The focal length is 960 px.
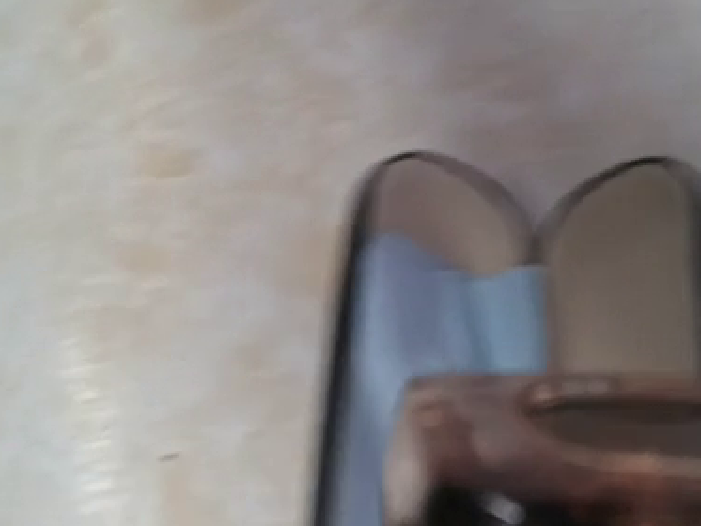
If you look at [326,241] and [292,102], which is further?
[292,102]

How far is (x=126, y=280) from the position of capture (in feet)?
0.99

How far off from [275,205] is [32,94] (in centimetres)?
11.0

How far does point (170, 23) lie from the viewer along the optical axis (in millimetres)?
346

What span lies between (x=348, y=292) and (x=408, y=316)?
0.056 ft

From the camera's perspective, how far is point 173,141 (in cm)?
32.2

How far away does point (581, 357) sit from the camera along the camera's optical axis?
259 mm

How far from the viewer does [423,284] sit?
25.6 centimetres

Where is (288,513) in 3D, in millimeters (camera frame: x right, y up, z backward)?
(-17, -70, -261)

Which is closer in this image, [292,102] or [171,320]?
[171,320]

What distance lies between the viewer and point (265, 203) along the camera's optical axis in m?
0.30

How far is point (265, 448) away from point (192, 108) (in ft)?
0.41

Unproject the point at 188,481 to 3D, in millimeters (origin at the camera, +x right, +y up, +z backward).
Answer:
(-47, -63, -270)

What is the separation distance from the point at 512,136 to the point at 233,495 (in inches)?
5.52

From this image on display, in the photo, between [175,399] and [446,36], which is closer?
[175,399]

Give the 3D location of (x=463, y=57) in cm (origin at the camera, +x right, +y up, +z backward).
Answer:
(3.8, 6.9, -31.8)

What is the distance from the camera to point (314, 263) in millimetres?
293

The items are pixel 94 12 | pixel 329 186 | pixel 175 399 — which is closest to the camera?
pixel 175 399

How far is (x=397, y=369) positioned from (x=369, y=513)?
3.7cm

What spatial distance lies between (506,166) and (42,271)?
0.506ft

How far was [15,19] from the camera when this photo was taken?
361 mm

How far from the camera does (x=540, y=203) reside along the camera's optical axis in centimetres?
29.0

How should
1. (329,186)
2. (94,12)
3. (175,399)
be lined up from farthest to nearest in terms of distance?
(94,12)
(329,186)
(175,399)
